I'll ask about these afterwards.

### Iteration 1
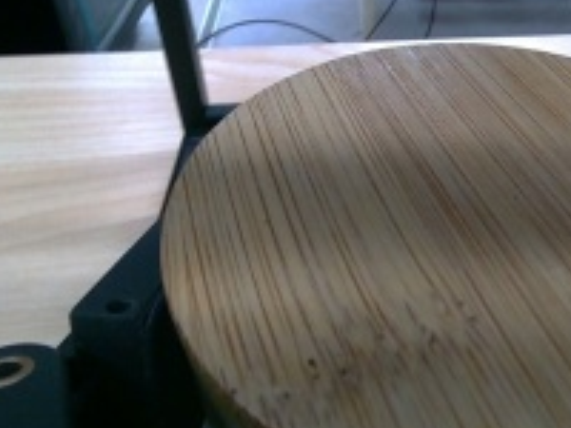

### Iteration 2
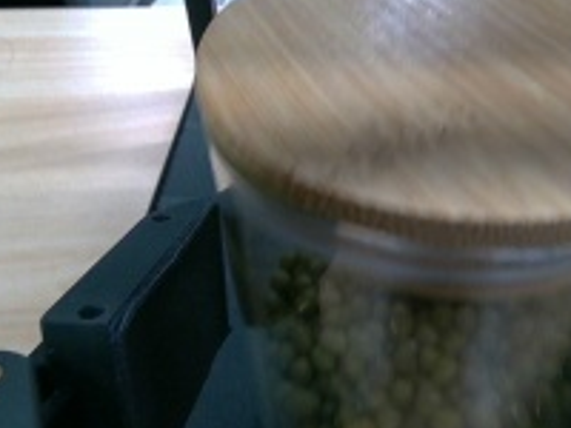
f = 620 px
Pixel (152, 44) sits 11.6 in from the camera.
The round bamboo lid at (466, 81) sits 2.3 in from the camera.
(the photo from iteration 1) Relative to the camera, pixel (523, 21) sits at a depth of 66.3 in.
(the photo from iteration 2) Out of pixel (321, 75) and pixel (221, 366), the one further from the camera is pixel (221, 366).
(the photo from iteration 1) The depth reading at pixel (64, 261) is 8.4 in.
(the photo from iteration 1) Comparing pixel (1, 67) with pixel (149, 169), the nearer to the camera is pixel (149, 169).
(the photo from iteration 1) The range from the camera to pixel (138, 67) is 12.0 in.
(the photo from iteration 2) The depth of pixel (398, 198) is 1.9 in.
